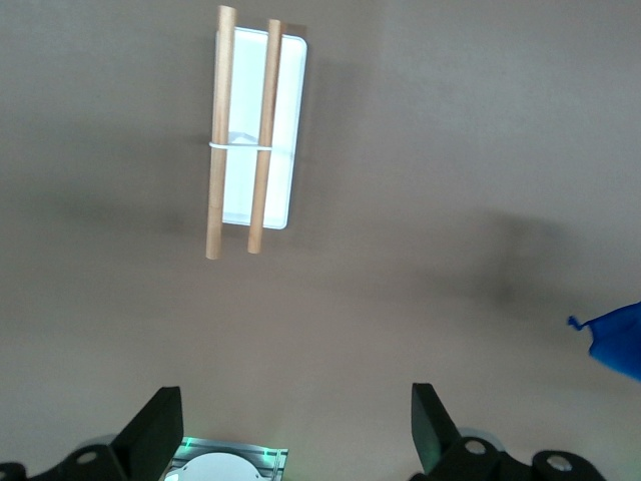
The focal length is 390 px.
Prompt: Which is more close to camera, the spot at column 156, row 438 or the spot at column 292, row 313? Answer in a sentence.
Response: The nearer one is the spot at column 156, row 438.

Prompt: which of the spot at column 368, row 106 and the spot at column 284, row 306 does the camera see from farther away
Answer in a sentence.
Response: I'd go with the spot at column 284, row 306.

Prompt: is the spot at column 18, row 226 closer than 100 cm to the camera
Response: Yes

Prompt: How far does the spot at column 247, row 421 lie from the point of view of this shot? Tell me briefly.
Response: Maybe 65.3 cm.

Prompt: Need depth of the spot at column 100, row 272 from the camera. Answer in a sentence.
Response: The camera is 54.9 cm from the spot at column 100, row 272.

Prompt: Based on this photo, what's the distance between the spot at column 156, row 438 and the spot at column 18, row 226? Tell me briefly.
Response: Best guess: 54.0 cm.

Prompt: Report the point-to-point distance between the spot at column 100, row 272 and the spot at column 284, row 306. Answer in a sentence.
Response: That's roughly 26.7 cm.

